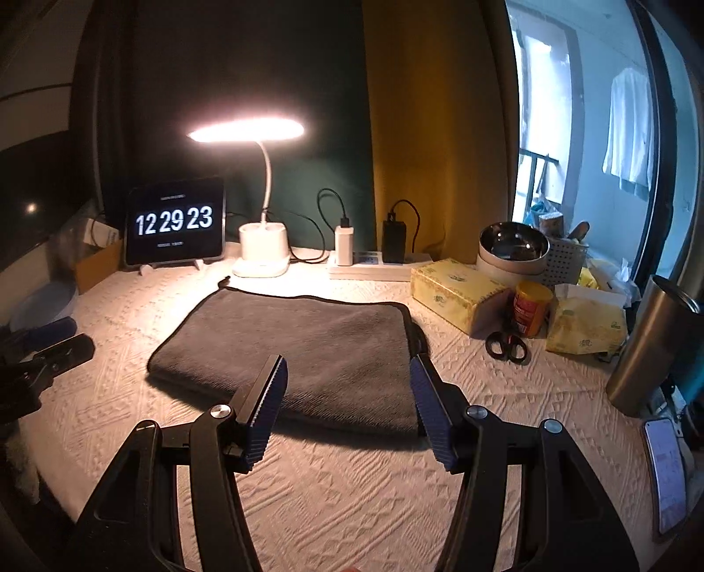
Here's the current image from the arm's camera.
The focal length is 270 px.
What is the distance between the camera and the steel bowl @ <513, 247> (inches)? 14.8 in
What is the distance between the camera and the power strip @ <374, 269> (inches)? 17.8 in
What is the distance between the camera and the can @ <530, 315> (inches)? 11.8 in
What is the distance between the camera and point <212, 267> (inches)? 19.3 in
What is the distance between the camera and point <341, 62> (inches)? 13.8 in
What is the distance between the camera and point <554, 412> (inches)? 7.9 in
